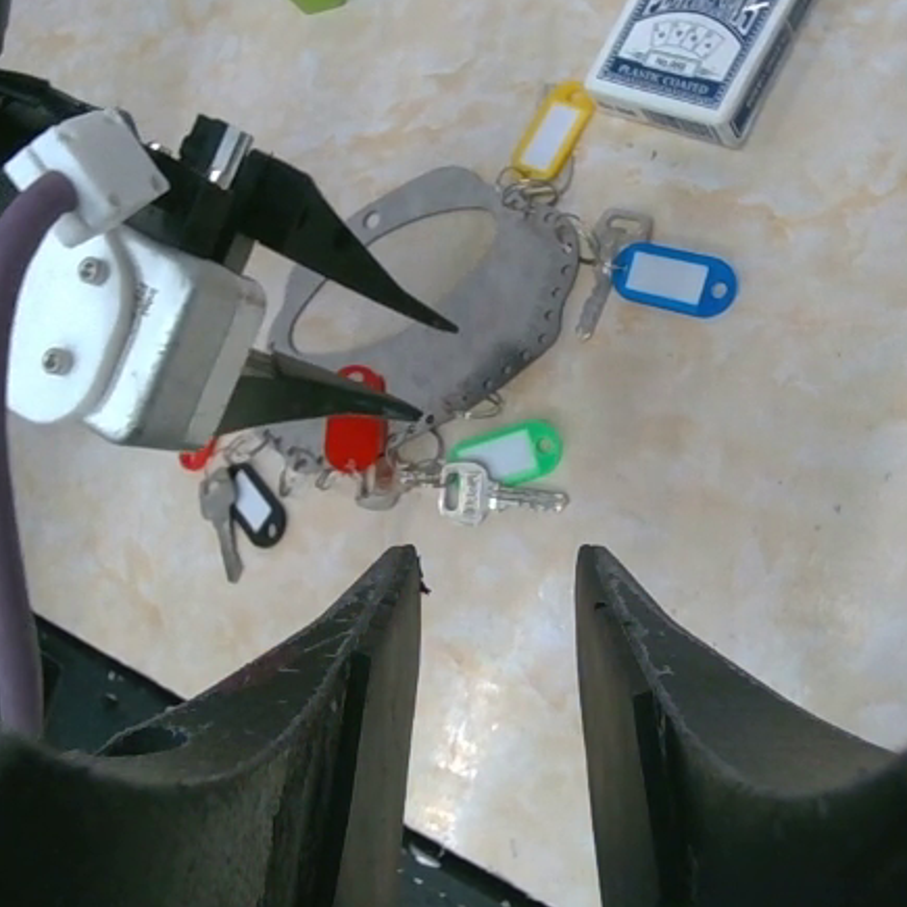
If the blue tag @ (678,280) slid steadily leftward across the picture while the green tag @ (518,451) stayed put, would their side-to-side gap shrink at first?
Yes.

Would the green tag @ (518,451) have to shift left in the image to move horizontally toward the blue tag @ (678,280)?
No.

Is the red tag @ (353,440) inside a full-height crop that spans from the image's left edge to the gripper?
Yes.

